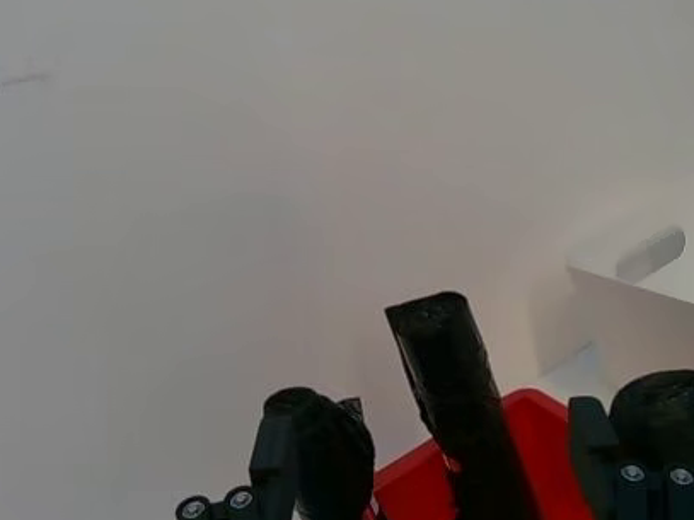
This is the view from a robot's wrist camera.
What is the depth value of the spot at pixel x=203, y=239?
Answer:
It's 441 mm away.
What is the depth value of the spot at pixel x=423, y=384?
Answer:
It's 372 mm away.
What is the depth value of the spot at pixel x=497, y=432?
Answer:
It's 386 mm away.
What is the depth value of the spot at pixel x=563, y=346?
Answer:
It's 573 mm away.
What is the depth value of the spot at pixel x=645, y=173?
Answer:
It's 571 mm away.
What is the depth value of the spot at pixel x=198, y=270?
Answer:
It's 444 mm away.
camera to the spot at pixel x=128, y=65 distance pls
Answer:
406 mm.
